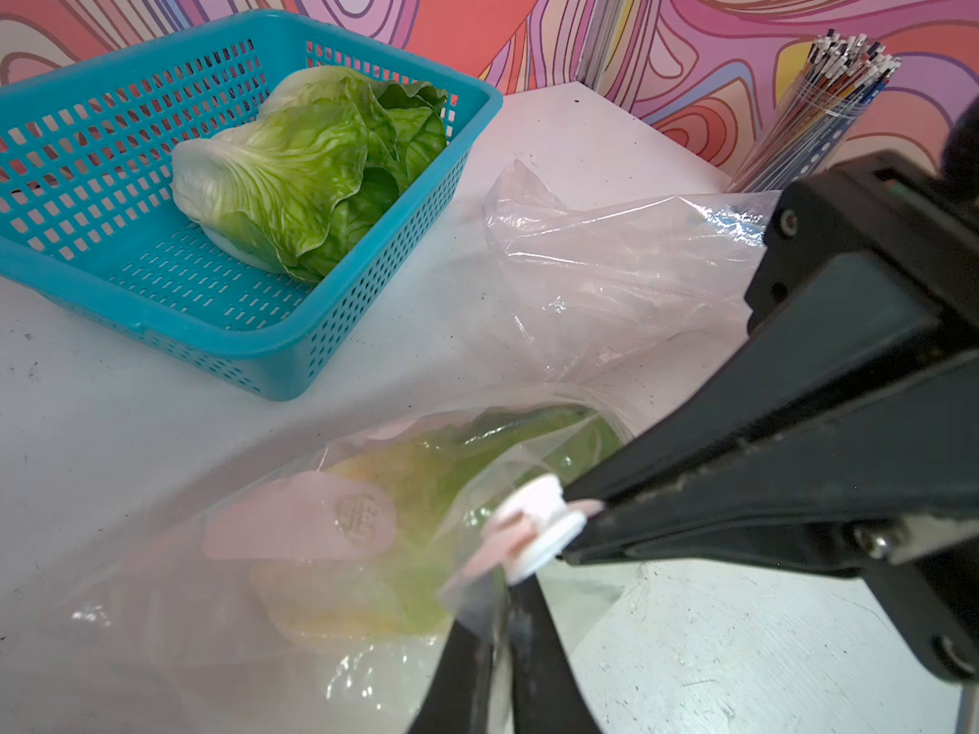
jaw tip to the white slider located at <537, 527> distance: 0.02 m
